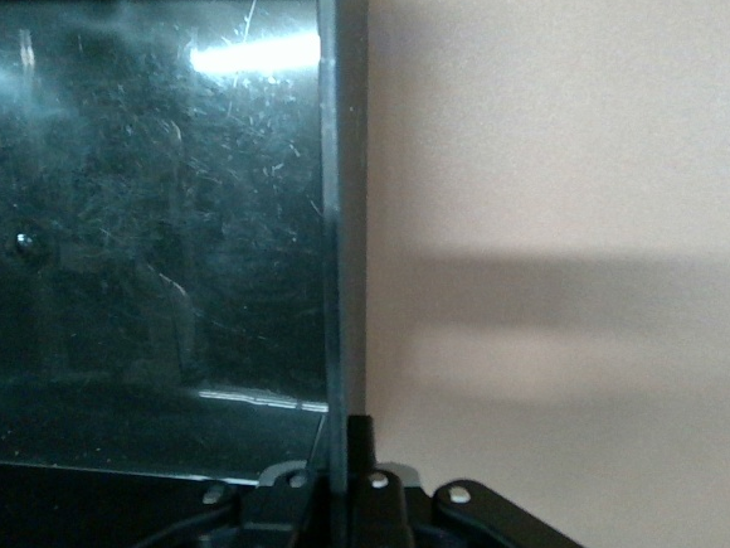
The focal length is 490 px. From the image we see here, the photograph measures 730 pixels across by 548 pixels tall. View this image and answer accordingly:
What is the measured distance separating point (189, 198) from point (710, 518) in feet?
0.844

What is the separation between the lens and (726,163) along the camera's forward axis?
0.177 meters

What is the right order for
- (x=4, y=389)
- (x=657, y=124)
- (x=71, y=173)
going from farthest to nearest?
(x=4, y=389)
(x=71, y=173)
(x=657, y=124)

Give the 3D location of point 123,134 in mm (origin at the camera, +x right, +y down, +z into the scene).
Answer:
(-95, -55, 194)

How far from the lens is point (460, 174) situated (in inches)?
7.56

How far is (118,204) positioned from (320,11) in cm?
14.3

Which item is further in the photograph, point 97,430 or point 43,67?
point 97,430

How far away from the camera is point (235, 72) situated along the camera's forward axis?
0.604ft

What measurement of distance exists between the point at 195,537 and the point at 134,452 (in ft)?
0.481

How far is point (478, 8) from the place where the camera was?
180mm

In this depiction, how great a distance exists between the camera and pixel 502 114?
0.186 meters

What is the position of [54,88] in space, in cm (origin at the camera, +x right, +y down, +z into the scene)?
(-12.1, -7.2, 19.2)

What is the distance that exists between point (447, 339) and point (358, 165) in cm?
9.1

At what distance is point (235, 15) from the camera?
17.9 cm

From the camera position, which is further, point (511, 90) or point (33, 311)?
point (33, 311)

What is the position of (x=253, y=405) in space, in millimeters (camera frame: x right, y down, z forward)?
(-49, 58, 219)

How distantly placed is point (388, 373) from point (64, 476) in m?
0.156

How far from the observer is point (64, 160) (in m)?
0.199

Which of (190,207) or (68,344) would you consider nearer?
(190,207)

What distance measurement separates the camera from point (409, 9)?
0.184 m

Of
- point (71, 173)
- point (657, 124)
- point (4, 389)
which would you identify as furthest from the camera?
point (4, 389)

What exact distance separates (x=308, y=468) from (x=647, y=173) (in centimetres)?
16.1

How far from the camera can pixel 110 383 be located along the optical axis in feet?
0.728
